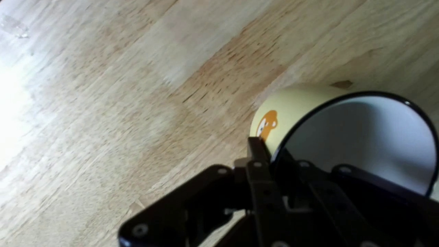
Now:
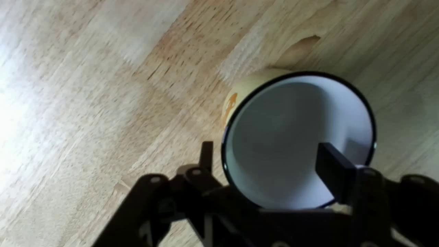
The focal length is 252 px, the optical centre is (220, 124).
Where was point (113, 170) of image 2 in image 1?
[132, 189]
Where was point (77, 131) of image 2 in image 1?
[103, 145]
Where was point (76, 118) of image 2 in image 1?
[104, 132]
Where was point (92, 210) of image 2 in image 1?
[102, 228]
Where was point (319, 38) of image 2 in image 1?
[351, 83]
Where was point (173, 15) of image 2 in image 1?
[218, 45]
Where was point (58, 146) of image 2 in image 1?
[79, 158]
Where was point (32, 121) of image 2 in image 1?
[58, 130]
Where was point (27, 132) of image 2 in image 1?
[51, 140]
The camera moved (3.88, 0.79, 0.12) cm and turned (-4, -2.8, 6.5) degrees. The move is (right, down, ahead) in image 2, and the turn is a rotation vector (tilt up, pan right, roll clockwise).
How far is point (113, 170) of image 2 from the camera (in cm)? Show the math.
In image 1: (132, 189)
Lens distortion: small
With the camera's turn undone = (132, 189) rotated by (4, 2.8, -6.5) degrees = (154, 178)
Disparity in x = 154 - 113 = 41 px
Pixels from centre = 154 - 220 = -66 px
Depth = (focal length × move right - pixels from centre × move ahead) / disparity = (252 × 3.88 - (-66) × 0.12) / 41 = (977.76 - (-7.92)) / 41 = 985.68 / 41 = 24.0 cm
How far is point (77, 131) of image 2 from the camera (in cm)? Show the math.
In image 1: (103, 145)
Lens distortion: small
With the camera's turn undone = (103, 145) rotated by (4, 2.8, -6.5) degrees = (120, 139)
Disparity in x = 120 - 77 = 43 px
Pixels from centre = 120 - 220 = -100 px
Depth = (focal length × move right - pixels from centre × move ahead) / disparity = (252 × 3.88 - (-100) × 0.12) / 43 = (977.76 - (-12)) / 43 = 989.76 / 43 = 23.0 cm
